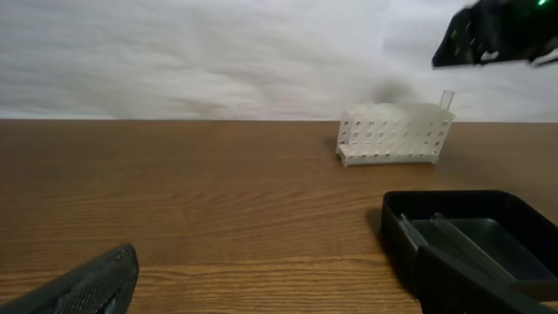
<question>I need to know: is the surface at (x=246, y=37) over 120 centimetres from the camera? Yes or no?</question>
<answer>No</answer>
<question>is the camera less than 70 centimetres away from the surface at (x=409, y=249)
Yes or no?</question>
<answer>Yes</answer>
<question>Estimate how far from the lens the surface at (x=403, y=269) is. In cm, please. Tell me briefly.</question>
<answer>I'd estimate 30.0 centimetres.</answer>
<question>I want to know how far the surface at (x=222, y=140) is from the camera. In cm, please. Tell me briefly.</question>
<answer>It's 53.8 centimetres away.</answer>
<question>What distance is there between the surface at (x=246, y=37) and the surface at (x=222, y=140) in cm? Tell me briefly.</question>
<answer>Estimated: 20.4 centimetres.</answer>
<question>How much is the distance from the surface at (x=409, y=249) to the surface at (x=205, y=128) in cm? Tell me briefly.</question>
<answer>About 43.3 centimetres, straight-line.</answer>
<question>I want to know how far the surface at (x=403, y=269) is from the surface at (x=356, y=35). In cm, please. Tell me briefly.</question>
<answer>Around 44.8 centimetres, point to point.</answer>
<question>Camera-to-surface at (x=205, y=128) range in cm? Tell me briefly.</question>
<answer>Looks like 58.0 centimetres.</answer>
